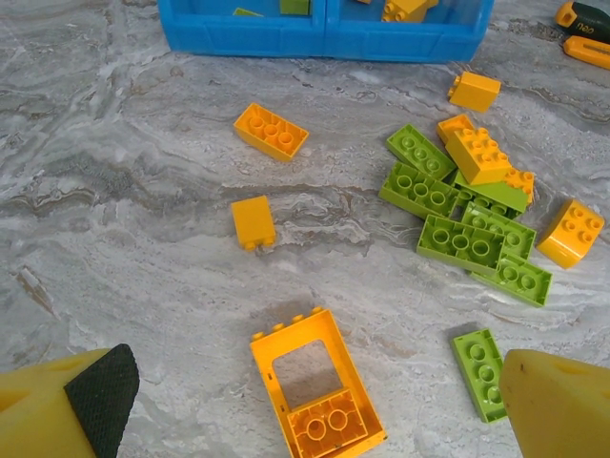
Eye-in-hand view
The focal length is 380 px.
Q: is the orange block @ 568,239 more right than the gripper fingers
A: yes
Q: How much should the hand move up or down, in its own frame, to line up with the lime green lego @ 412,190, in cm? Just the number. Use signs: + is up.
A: -4.0
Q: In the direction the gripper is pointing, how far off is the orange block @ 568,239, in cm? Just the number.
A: 22.0
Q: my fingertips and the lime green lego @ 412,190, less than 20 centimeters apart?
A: no
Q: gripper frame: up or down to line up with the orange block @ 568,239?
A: down
